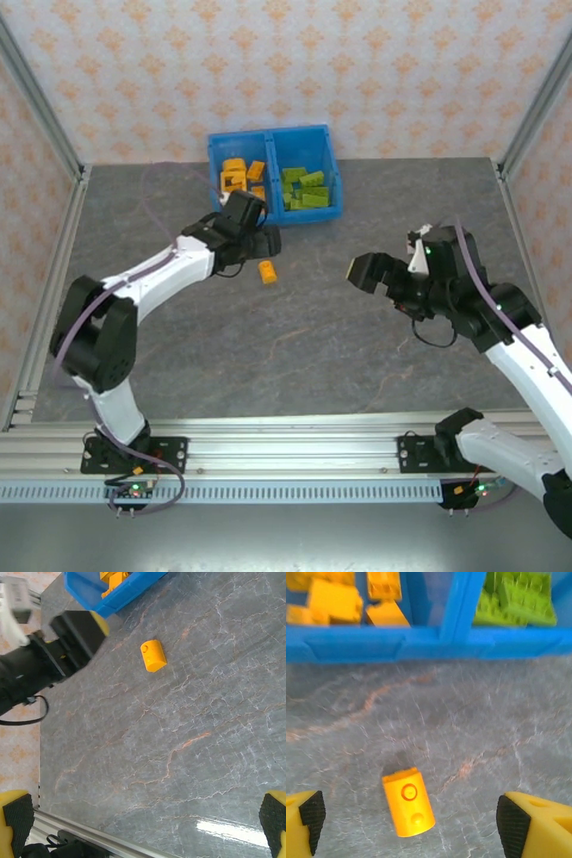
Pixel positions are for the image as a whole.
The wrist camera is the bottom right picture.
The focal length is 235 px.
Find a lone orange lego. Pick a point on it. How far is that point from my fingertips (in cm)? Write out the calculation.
Where the fingertips would meet: at (410, 802), depth ≈ 9.4 cm
Lone orange lego: at (408, 802), depth ≈ 18.2 cm
Forward = object depth - fingertip depth = 18.2 - 9.4 = 8.8 cm
Right of the fingertips ≈ -0.1 cm
Down from the fingertips ≈ 3.3 cm
Distance = √(forward² + right² + down²) = √(8.8² + (-0.1)² + 3.3²) = 9.4 cm
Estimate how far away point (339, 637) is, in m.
0.17
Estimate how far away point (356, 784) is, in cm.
20.5
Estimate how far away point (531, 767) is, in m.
0.24
